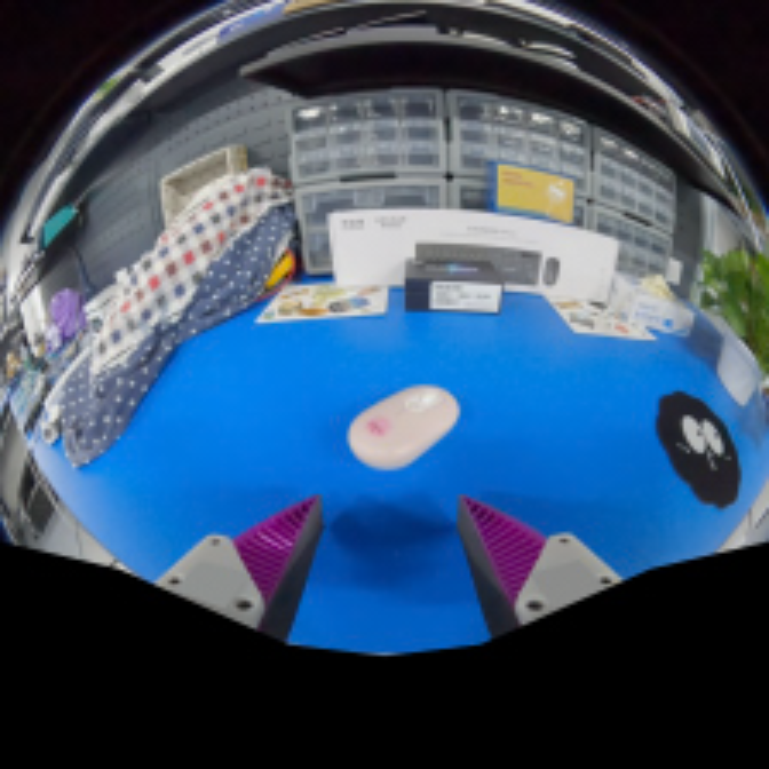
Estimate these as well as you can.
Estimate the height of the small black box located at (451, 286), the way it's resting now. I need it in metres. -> 0.056 meters
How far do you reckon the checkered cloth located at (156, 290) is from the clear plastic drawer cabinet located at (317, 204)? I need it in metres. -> 0.329 meters
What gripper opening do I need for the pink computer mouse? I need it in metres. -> 0.053 meters
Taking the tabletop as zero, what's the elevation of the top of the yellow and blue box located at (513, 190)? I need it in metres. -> 0.223 meters
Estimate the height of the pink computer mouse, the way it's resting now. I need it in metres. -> 0.023 meters
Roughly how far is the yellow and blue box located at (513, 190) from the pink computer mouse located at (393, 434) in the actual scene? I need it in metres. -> 0.427 meters
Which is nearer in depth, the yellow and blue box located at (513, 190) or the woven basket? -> The yellow and blue box
